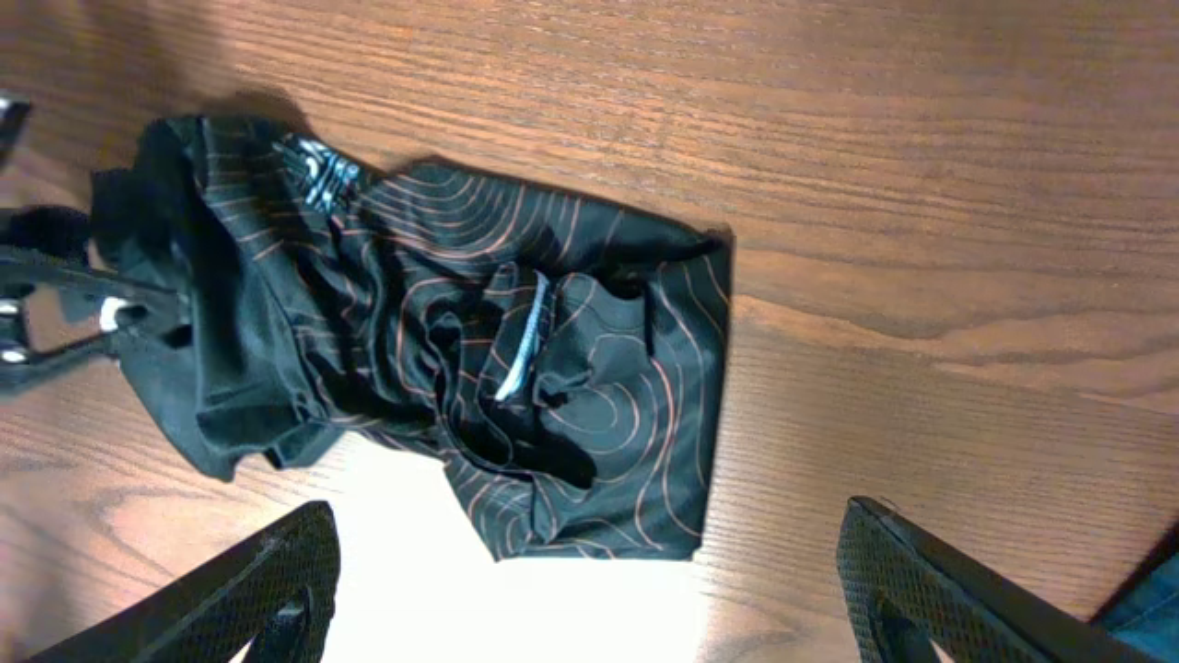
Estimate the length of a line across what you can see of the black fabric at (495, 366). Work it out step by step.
Actual size ≈ 29.5 cm
Edges: (182, 292), (716, 418)
Size in the image = sqrt((716 - 182)^2 + (418 - 292)^2) = 549 px
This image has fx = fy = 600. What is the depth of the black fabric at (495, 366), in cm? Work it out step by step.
Depth = focal length * actual size / size in the image = 600 * 29.5 / 549 = 32.2 cm
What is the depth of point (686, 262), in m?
0.319
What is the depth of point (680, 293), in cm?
31.7
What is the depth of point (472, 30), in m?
0.322
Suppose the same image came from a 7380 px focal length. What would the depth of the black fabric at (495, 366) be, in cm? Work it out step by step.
Depth = focal length * actual size / size in the image = 7380 * 29.5 / 549 = 396.6 cm
